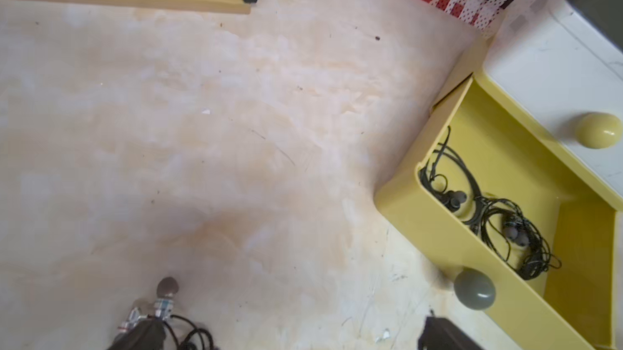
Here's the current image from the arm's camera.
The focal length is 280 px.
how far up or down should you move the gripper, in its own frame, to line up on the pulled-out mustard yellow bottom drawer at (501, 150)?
Down 41 millimetres.

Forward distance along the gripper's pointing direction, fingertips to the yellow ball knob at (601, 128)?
Roughly 158 millimetres.

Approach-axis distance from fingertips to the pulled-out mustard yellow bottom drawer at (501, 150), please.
Roughly 252 millimetres.

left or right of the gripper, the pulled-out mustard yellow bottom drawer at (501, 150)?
Right.

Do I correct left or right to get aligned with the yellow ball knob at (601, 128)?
Right.

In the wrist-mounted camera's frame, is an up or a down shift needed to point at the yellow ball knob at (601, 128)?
Up.

